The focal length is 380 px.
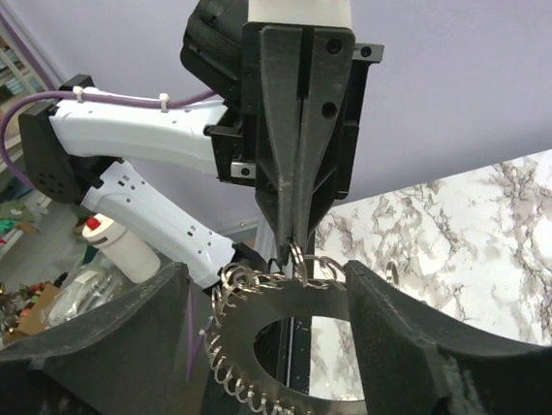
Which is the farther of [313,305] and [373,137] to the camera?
[373,137]

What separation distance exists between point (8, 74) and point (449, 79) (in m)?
2.68

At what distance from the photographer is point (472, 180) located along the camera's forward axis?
2.170 ft

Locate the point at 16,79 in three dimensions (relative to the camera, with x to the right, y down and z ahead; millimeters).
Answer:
(-1598, -785, 2362)

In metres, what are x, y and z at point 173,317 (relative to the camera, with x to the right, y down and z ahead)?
(-0.033, 0.035, 0.121)

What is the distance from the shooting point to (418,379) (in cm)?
6.5

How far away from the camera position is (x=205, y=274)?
503 millimetres

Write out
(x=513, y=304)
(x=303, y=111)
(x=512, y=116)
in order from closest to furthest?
(x=303, y=111), (x=513, y=304), (x=512, y=116)

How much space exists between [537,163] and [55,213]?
9.569ft

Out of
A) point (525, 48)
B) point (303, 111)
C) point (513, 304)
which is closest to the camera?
point (303, 111)

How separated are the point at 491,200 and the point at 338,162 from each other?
48.6 centimetres

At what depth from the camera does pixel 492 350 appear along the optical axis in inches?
2.37

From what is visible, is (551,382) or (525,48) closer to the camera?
(551,382)

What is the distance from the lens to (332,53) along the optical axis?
196 mm

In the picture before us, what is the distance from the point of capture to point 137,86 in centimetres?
68.3

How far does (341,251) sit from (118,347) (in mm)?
603

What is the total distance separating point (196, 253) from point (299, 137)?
33.3 centimetres

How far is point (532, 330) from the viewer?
0.43 m

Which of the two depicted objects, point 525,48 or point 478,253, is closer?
point 478,253

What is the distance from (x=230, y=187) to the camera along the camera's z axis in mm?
817

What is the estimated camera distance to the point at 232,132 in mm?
335

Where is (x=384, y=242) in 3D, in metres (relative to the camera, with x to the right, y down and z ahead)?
(0.183, 0.060, 0.636)

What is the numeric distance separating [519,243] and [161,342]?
0.57 meters
